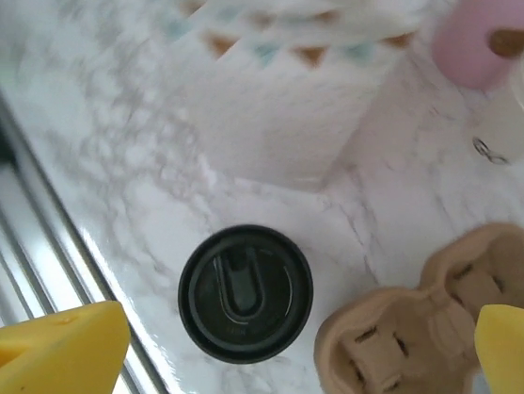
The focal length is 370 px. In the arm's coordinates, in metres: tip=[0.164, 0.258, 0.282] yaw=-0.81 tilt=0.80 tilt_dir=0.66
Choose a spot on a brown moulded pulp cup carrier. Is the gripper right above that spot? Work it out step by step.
Brown moulded pulp cup carrier: pixel (441, 327)
Spot straight below the gripper: (280, 313)
Gap right in the picture ≈ 0.124 m
Gap up in the picture ≈ -0.010 m
Picture right, in the arm's axes = (cos(yaw), sin(yaw)) = (cos(-0.81), sin(-0.81)) = (0.689, -0.724)
Picture up, in the arm's axes = (-sin(yaw), cos(yaw)) = (0.724, 0.689)
Move = gap right × picture right + gap up × picture up = 0.124 × (0.689, -0.724) + (-0.010) × (0.724, 0.689) = (0.078, -0.097) m
New position = tip + move = (0.164, 0.258) + (0.078, -0.097) = (0.242, 0.161) m
Distance to move = √(0.078² + (-0.097)²) = 0.124 m
Lined up (within 0.02 m)? 0.124 ≥ 0.02, so no
